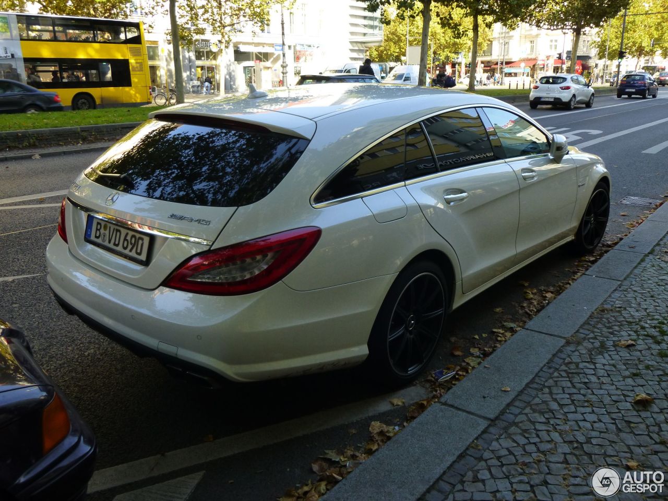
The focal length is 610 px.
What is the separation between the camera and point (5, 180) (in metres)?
9.88

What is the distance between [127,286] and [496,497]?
1.85 metres

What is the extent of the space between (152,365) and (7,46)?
2447 cm

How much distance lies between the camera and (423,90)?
4.03 meters

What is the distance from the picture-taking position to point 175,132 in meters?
3.28

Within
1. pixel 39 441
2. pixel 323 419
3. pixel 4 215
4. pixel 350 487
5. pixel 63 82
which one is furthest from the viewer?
pixel 63 82

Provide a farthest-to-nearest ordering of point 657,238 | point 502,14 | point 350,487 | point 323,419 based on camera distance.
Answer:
point 502,14, point 657,238, point 323,419, point 350,487

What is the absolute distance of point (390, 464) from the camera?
266cm

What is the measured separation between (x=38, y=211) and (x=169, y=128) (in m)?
4.92

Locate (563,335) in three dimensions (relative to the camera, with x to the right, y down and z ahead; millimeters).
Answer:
(1463, 541, 3883)

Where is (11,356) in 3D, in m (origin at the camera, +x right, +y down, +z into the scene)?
(-1.11, 0.36, 2.10)

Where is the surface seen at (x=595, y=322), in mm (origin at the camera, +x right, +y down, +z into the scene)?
(1760, 483, 4094)

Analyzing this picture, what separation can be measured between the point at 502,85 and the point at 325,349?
3242 inches

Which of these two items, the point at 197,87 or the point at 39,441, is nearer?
the point at 39,441

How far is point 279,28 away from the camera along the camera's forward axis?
197ft

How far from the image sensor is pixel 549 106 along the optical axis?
3016 cm

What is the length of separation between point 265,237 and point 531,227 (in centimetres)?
256

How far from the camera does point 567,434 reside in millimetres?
2834

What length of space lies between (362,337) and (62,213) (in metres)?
1.86

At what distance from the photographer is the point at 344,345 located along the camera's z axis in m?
2.90

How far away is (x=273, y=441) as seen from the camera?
2.99 m

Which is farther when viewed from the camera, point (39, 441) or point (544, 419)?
point (544, 419)

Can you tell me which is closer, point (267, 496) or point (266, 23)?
point (267, 496)
